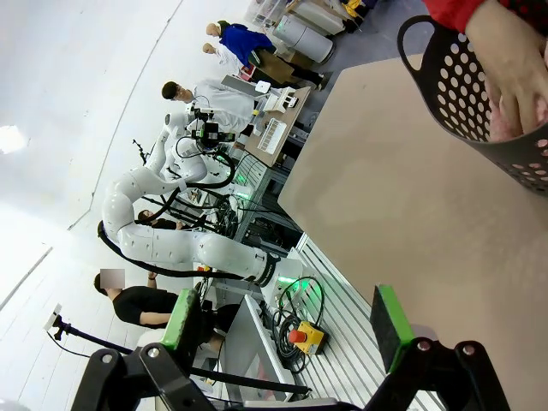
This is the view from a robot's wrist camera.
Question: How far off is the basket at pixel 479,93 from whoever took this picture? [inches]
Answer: 13.8 in

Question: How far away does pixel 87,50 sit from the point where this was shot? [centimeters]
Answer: 329.9 cm

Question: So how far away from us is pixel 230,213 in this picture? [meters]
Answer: 2.642 m

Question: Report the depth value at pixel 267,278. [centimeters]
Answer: 108.0 cm

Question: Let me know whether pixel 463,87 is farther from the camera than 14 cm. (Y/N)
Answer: Y

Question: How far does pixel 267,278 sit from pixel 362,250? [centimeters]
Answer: 50.5 cm

